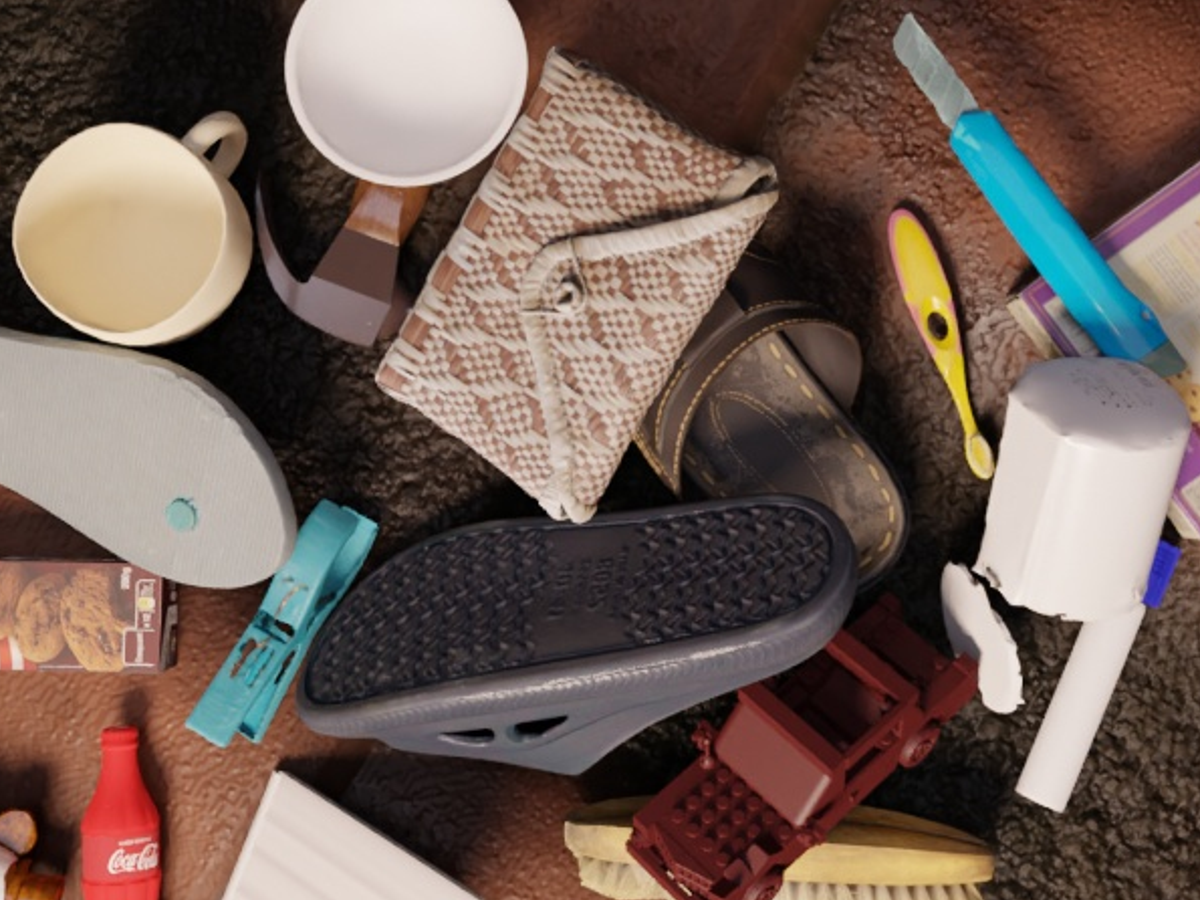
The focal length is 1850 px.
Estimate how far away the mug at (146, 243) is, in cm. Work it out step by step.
Edges: (10, 233), (253, 233)
True size ~ 11.4 cm
Size in pixels = 253 - 10 = 243 px
Depth = focal length * true size / size in pixels = 1850 * 11.4 / 243 = 86.8 cm
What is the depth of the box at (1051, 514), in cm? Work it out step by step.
Edges: (1121, 359), (998, 714)
True size ~ 16.9 cm
Size in pixels = sqrt((1121 - 998)**2 + (714 - 359)**2) = 376 px
Depth = focal length * true size / size in pixels = 1850 * 16.9 / 376 = 83.2 cm
